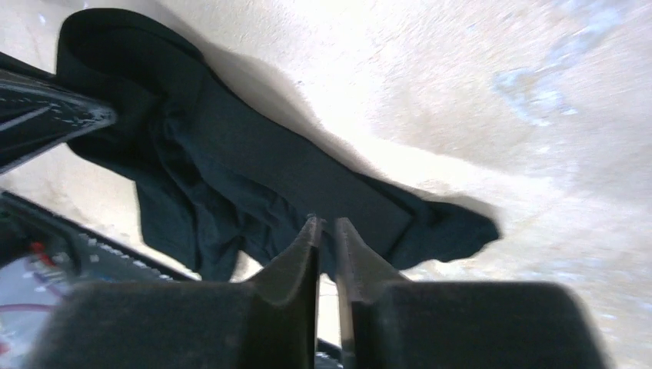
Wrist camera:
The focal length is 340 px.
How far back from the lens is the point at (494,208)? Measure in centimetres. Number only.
18.2
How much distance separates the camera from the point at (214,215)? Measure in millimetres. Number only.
234
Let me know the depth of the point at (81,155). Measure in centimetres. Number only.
23.1
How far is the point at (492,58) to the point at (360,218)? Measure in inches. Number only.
4.4
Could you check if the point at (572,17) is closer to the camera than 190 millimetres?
yes
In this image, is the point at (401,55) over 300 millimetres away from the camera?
no
